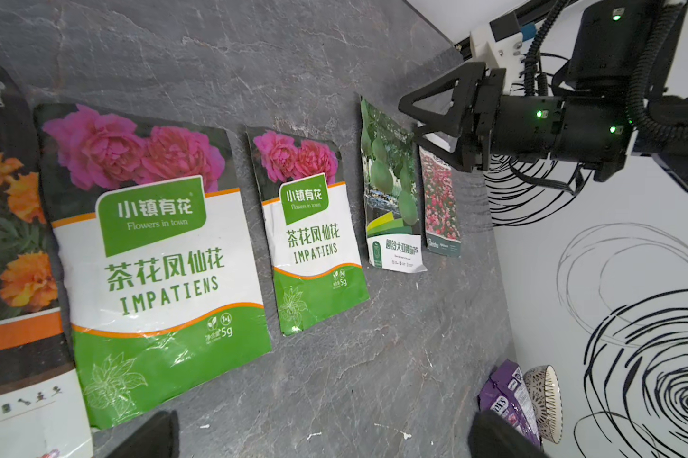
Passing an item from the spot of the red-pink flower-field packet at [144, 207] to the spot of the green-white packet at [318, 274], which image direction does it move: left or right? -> right
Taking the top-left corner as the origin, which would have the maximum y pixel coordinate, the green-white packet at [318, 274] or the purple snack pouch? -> the purple snack pouch
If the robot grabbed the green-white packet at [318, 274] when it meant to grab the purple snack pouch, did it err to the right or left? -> left
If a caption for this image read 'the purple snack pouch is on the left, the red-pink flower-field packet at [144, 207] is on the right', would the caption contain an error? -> yes
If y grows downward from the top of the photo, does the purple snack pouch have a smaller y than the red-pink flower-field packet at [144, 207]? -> no
